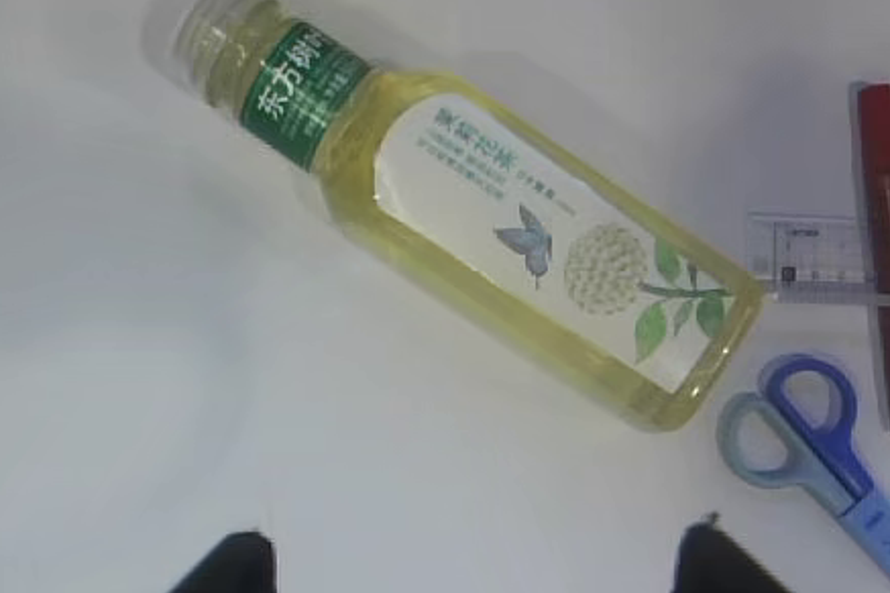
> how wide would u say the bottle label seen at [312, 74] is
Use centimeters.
2.8 cm.
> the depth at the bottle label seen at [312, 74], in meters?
0.318 m.
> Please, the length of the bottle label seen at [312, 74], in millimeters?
39 mm.
